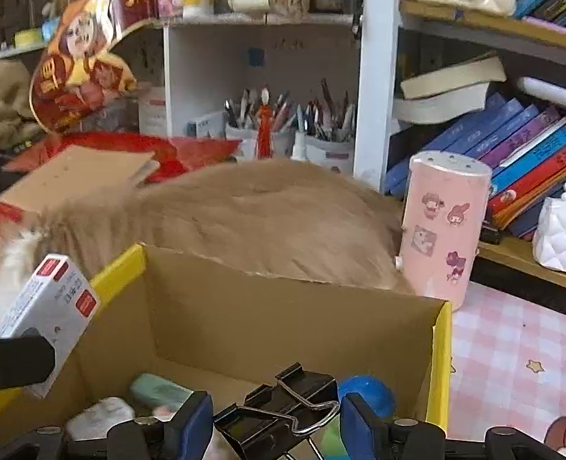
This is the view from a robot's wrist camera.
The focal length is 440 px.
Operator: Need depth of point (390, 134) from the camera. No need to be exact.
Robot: The range from the camera to point (390, 134) is 58 centimetres.
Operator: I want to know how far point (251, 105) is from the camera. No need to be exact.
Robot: The range from the camera to point (251, 105) is 87 centimetres.
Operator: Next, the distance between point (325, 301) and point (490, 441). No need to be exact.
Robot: Between point (325, 301) and point (490, 441), the distance is 23 centimetres.
